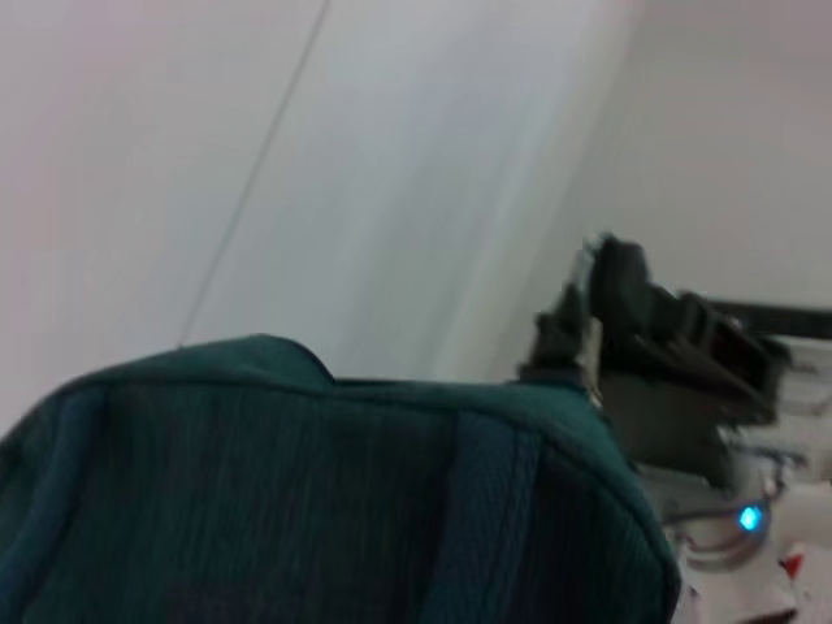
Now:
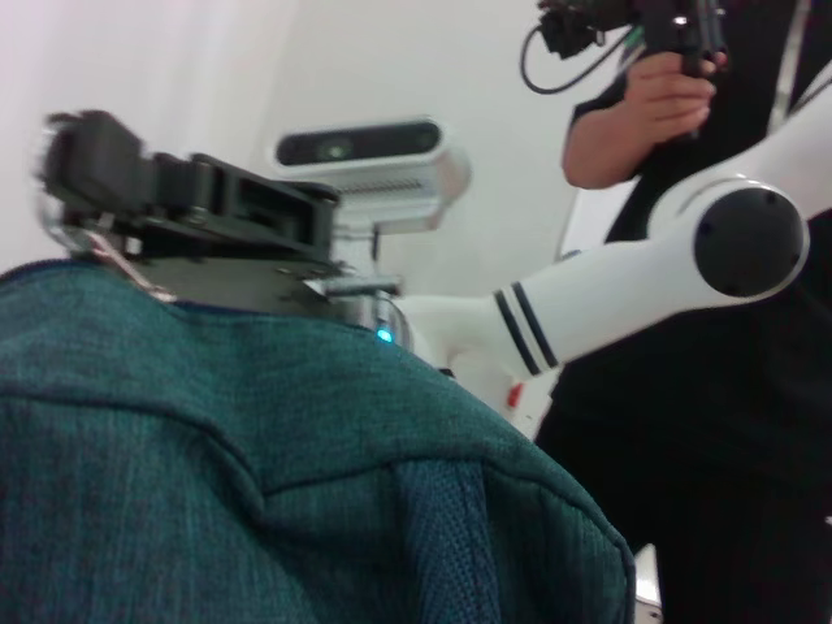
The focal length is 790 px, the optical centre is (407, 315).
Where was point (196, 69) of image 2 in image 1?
[495, 215]
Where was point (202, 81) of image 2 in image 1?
[497, 225]
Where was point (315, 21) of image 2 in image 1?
[602, 170]
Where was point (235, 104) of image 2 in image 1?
[521, 245]
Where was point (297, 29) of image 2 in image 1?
[583, 177]
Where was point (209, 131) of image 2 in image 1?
[497, 269]
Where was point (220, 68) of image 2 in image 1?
[514, 213]
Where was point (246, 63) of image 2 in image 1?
[535, 208]
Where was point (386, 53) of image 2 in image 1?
[671, 201]
